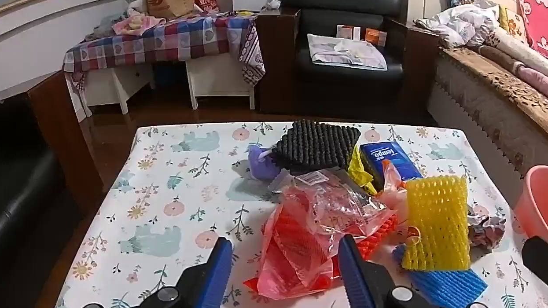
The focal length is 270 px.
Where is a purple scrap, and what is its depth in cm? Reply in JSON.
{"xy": [262, 165], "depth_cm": 29.8}
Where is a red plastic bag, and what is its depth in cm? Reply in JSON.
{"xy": [306, 240], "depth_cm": 19.4}
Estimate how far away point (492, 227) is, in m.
0.186
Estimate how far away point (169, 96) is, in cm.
169.2
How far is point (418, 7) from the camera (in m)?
1.423
